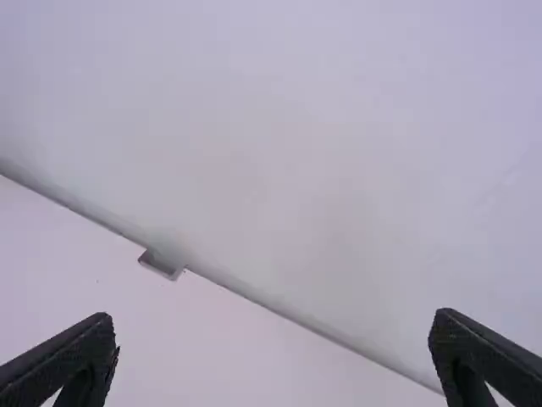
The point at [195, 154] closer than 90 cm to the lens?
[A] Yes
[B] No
[A]

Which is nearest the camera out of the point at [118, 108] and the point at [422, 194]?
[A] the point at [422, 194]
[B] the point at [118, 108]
[A]

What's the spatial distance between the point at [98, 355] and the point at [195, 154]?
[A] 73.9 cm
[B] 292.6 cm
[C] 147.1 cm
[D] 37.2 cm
[D]

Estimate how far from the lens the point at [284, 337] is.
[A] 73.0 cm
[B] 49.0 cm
[B]

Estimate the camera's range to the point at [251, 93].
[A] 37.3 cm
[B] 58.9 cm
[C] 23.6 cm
[A]

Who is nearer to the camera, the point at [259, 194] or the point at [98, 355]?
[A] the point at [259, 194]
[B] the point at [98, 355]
[B]

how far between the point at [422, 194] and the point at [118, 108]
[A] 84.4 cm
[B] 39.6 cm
[B]

